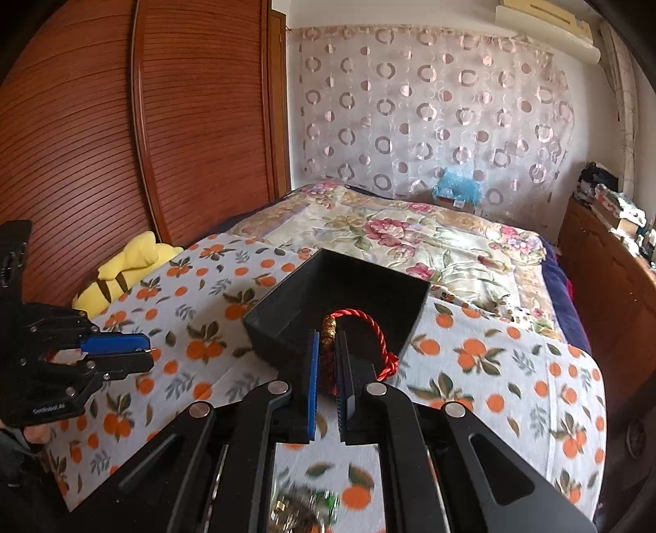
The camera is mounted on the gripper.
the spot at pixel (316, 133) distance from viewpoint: 77 inches
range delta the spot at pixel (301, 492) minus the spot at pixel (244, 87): -30 inches
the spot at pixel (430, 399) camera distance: 8 inches
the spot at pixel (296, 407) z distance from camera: 3 inches
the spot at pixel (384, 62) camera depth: 54 inches
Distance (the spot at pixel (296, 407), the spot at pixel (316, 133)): 90 inches
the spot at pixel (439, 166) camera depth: 67 inches
